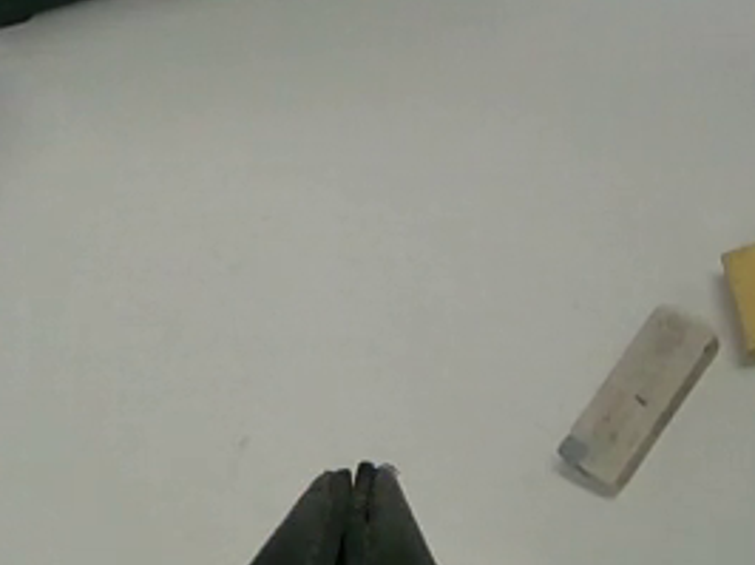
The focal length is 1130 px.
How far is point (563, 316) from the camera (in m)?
0.358
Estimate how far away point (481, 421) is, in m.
0.356
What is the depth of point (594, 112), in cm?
38.4
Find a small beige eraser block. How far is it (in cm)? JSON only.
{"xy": [668, 356], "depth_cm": 32.8}
